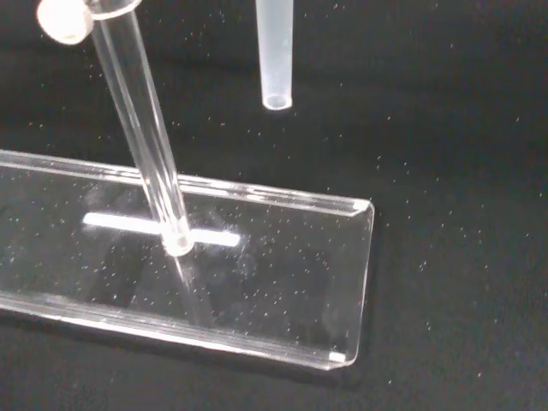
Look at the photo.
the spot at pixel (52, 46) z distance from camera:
40.6 cm.
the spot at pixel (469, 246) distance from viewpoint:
28.1 cm.
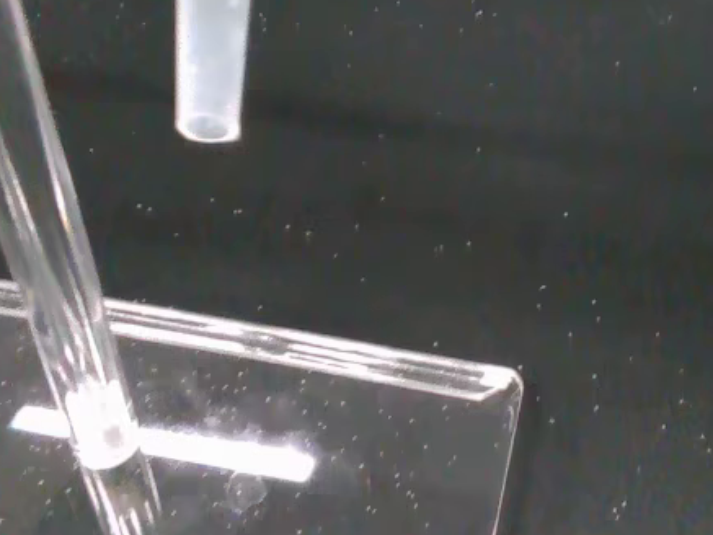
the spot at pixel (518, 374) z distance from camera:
26.9 cm.
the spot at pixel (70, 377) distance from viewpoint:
23.2 cm.
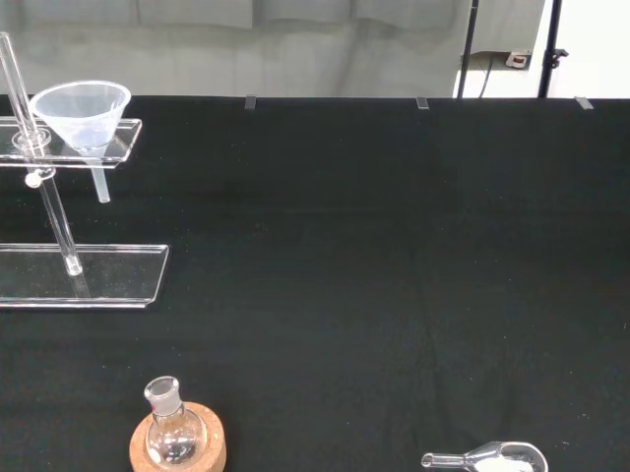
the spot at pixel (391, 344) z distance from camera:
63.8 cm.
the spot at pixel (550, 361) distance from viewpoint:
62.7 cm.
